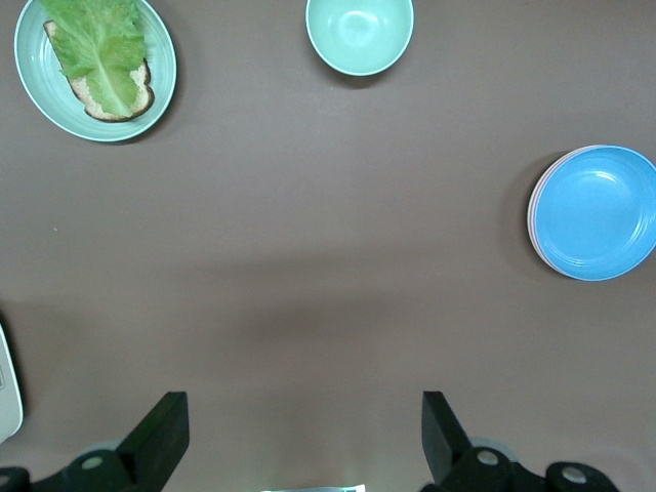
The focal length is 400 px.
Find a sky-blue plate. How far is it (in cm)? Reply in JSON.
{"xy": [596, 204], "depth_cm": 59.9}
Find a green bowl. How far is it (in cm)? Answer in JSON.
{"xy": [359, 36], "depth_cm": 53.4}
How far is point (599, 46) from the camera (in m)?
0.557
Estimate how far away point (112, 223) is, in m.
0.574
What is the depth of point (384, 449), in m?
0.676
